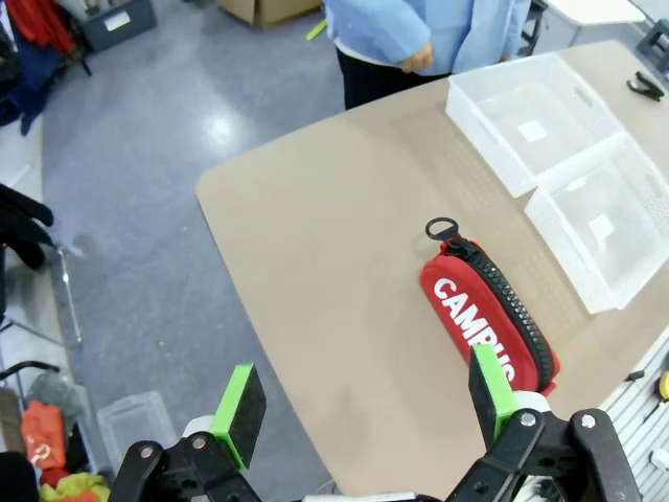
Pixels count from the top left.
far object pixel <158, 472> vs pixel <36, 132> ... pixel <36, 132>
d(pixel <331, 292>, pixel <36, 132>) ... 241.6 centimetres
distance to pixel <331, 292> minus distance to pixel <392, 463> ... 7.8 centimetres
distance from pixel <158, 472> to pixel <362, 418> ... 37.2 centimetres
pixel <362, 418> range from camera ... 42.6 centimetres
range to pixel <559, 224> ... 45.9 centimetres
pixel <342, 318> z-depth ... 47.1 centimetres
